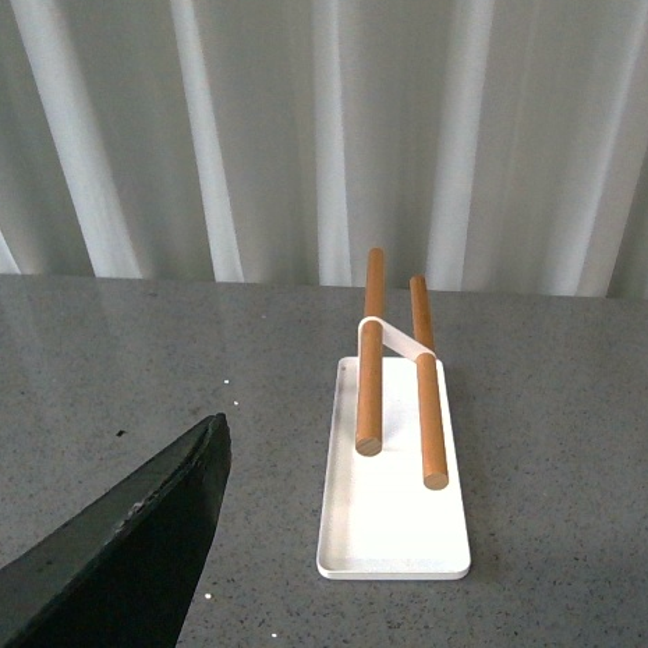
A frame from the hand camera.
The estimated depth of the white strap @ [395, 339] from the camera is 40.9 centimeters.
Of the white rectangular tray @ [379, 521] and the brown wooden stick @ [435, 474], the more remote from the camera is the white rectangular tray.
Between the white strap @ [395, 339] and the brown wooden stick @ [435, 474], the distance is 12.4 centimeters.
